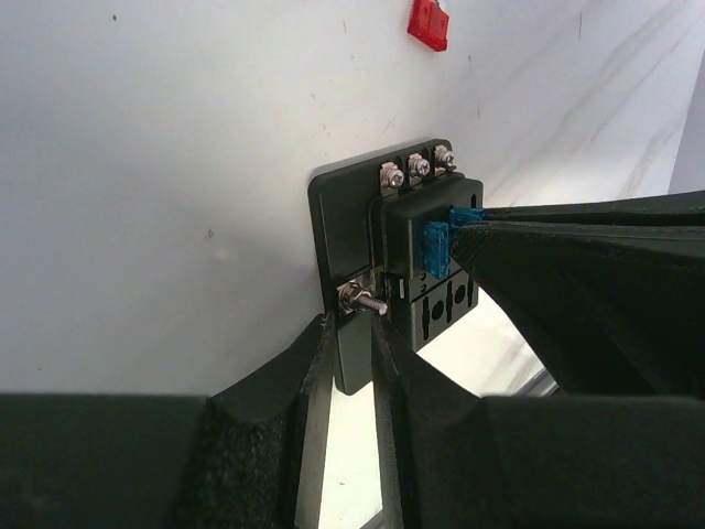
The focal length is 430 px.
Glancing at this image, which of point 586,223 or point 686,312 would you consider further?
point 586,223

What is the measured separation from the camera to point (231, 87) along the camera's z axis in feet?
0.35

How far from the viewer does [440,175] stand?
165mm

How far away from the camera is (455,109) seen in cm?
17.7

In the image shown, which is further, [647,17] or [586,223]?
[647,17]

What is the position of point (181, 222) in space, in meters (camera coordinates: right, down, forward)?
(-0.043, -0.011, 0.108)

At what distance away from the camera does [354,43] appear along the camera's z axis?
0.13m

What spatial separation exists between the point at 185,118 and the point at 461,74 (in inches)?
4.61

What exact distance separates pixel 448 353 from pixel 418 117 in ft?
0.40

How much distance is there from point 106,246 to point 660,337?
0.448 ft

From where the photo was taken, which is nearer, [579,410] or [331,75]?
[579,410]

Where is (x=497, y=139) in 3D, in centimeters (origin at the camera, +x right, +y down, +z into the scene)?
(6.9, -6.1, 20.6)

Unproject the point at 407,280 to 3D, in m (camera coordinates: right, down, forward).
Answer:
(0.019, 0.005, 0.149)

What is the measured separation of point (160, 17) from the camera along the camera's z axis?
0.09 metres

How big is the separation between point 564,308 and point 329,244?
0.07m

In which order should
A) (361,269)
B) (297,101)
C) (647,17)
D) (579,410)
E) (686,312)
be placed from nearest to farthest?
(579,410) < (686,312) < (297,101) < (361,269) < (647,17)

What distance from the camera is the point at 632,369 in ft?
0.38

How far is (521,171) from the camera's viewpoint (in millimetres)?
232

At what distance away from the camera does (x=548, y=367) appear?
132mm

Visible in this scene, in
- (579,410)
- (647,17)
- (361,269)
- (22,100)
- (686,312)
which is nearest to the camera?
(579,410)

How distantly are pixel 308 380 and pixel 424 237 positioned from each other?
0.240 feet

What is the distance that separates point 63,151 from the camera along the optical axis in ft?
0.29
